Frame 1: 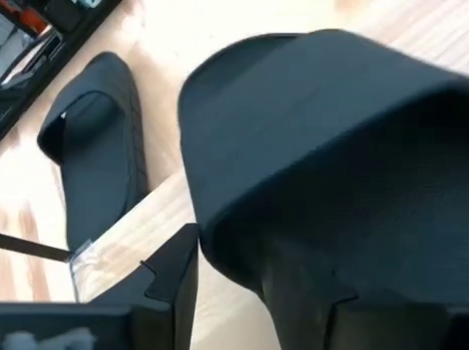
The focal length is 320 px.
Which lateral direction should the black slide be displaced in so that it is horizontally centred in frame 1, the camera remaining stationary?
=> Right
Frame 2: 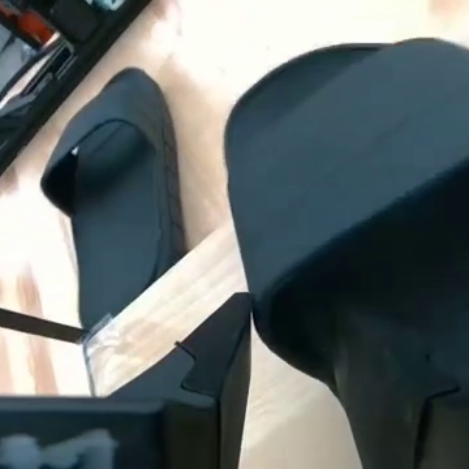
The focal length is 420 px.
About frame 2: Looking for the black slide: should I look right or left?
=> Left
